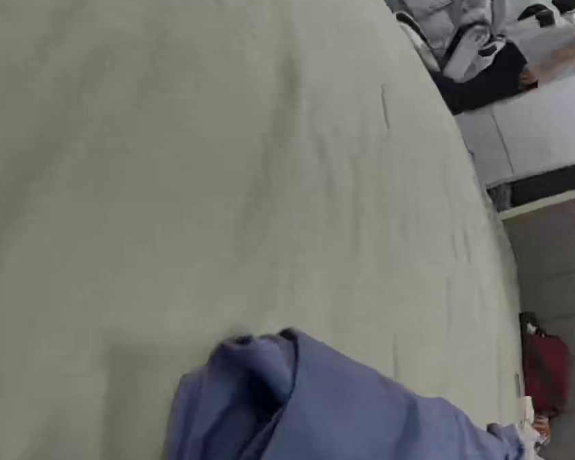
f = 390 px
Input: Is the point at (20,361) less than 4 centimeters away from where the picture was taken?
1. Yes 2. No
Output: 2
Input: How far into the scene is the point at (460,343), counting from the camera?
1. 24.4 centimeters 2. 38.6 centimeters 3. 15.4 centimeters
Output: 2
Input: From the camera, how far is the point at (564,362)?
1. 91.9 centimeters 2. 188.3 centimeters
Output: 1
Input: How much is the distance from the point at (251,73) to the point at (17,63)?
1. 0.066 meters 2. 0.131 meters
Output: 2
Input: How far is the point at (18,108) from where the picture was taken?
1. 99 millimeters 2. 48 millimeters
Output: 1
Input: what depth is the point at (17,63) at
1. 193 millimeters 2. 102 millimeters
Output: 2
